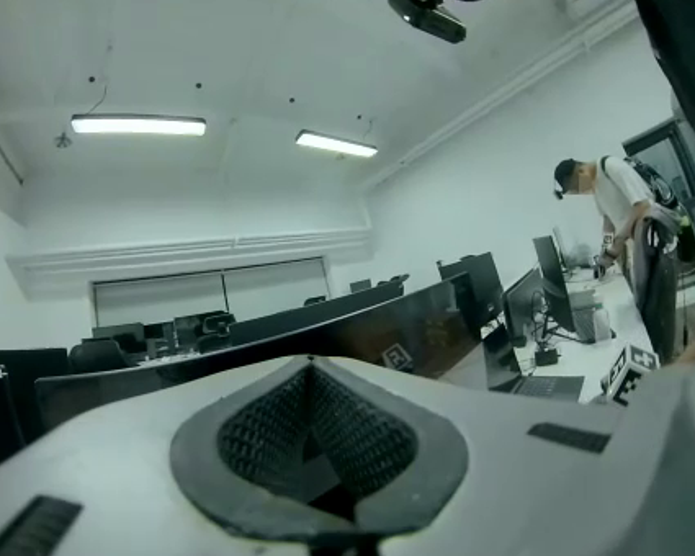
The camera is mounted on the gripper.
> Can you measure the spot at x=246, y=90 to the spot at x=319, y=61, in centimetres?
about 86.9 centimetres
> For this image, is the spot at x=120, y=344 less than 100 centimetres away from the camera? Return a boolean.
false
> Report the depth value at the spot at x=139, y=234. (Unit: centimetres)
about 246.2 centimetres
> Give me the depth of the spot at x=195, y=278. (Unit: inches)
about 126.4 inches
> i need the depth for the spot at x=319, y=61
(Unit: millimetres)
about 1974 millimetres
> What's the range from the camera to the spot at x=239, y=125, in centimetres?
about 248.2 centimetres
